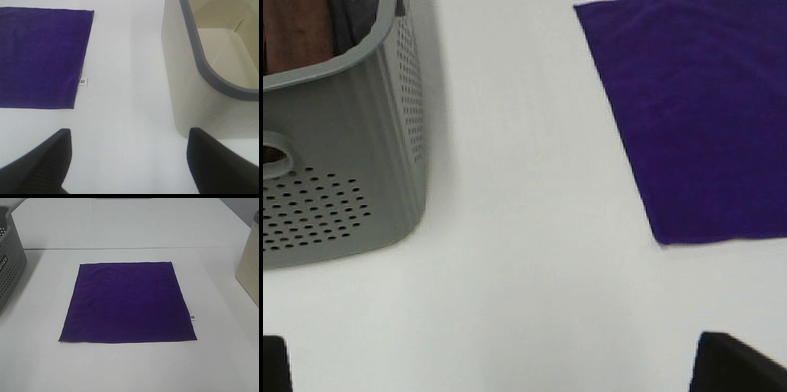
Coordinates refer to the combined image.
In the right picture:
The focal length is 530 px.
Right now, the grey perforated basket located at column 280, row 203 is 26.6 cm from the gripper tips.
